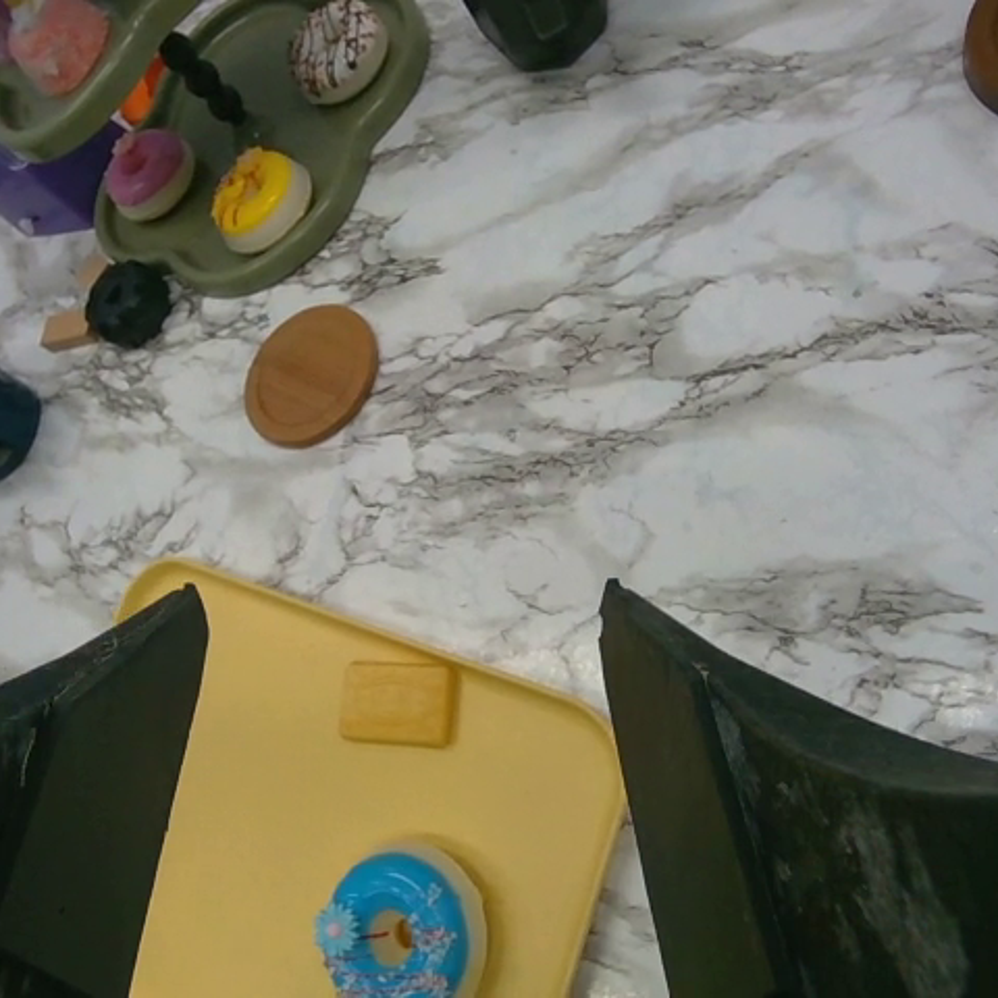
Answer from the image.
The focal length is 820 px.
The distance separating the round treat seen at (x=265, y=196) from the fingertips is 43 centimetres.
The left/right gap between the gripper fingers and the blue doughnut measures 1 centimetre left.
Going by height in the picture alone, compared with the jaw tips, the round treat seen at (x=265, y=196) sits higher.
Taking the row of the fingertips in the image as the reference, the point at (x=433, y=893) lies below it.
